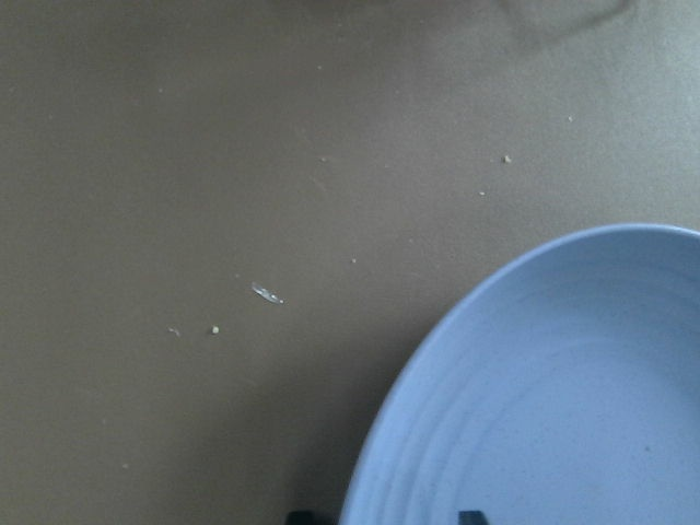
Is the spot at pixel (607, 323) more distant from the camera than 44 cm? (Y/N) N
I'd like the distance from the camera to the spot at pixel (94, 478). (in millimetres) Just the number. 138
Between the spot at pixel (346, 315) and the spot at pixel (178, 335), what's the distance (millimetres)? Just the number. 52
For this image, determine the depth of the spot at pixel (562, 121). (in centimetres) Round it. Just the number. 20
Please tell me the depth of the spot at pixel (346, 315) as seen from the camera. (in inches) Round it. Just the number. 6
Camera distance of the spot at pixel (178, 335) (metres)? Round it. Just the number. 0.15
